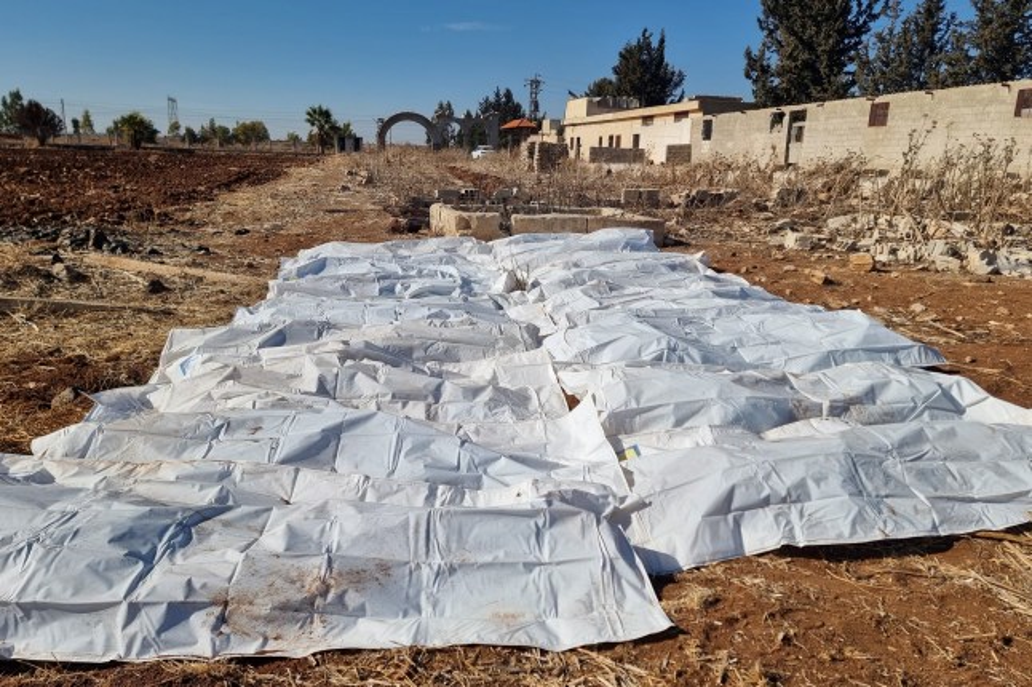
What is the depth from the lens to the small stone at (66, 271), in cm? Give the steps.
Edge pixels: (50, 267), (86, 280)
Real span across the line of sight ≈ 35.1 cm
Span in the image = √((86 - 50)² + (280 - 267)²) = 38 px
Focal length ≈ 710 px
Depth = focal length × real span / span in the image = 710 × 35.1 / 38 = 655.8 cm
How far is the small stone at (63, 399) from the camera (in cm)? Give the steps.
Edge pixels: (50, 407), (79, 390)
Real span across the line of sight ≈ 17.6 cm
Span in the image = √((79 - 50)² + (407 - 390)²) = 34 px
Depth = focal length × real span / span in the image = 710 × 17.6 / 34 = 367.5 cm
